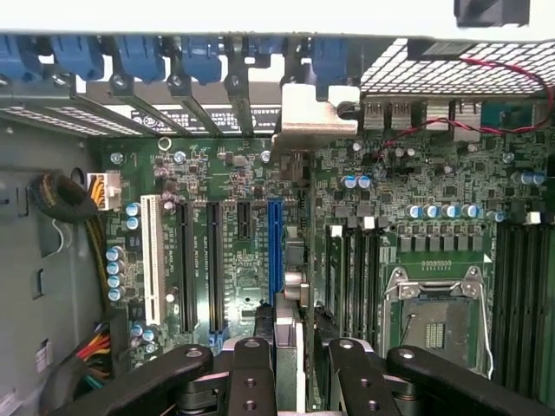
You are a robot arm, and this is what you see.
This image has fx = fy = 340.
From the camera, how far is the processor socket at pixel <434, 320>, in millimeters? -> roughly 244 millimeters
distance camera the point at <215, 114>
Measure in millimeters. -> roughly 161 millimeters
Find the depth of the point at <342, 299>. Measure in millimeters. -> roughly 239 millimeters
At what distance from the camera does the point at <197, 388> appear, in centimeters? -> roughly 9.3 centimeters
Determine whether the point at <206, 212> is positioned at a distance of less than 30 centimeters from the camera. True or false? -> true
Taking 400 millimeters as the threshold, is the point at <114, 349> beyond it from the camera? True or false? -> false
